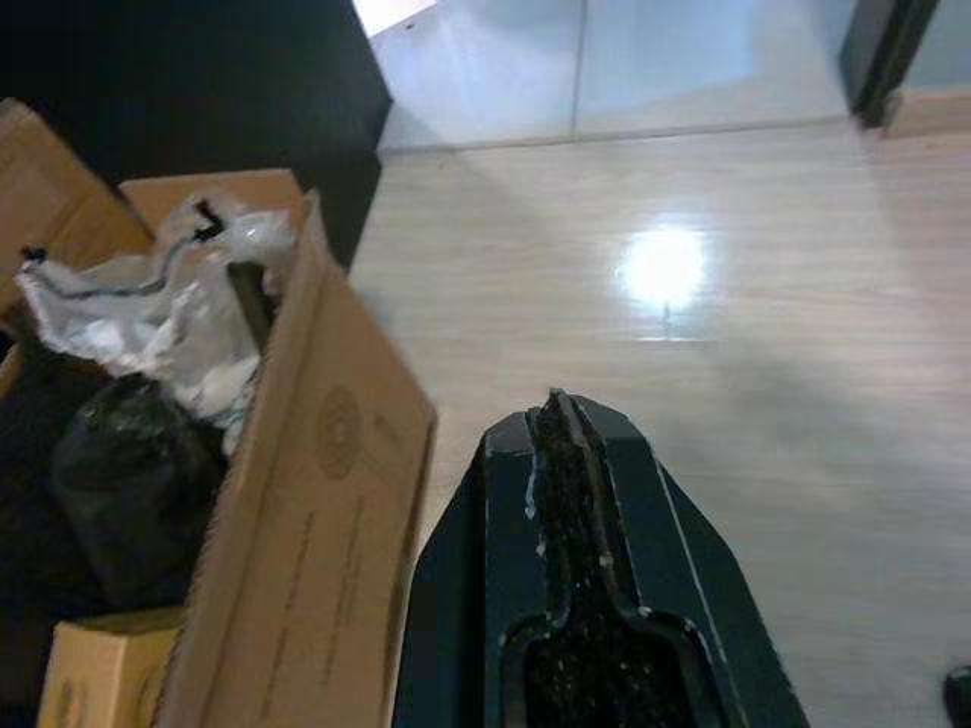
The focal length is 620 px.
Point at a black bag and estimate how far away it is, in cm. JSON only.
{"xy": [128, 484], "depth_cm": 42.7}
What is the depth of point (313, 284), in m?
0.479
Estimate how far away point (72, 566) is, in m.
0.416
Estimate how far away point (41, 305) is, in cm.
42.4
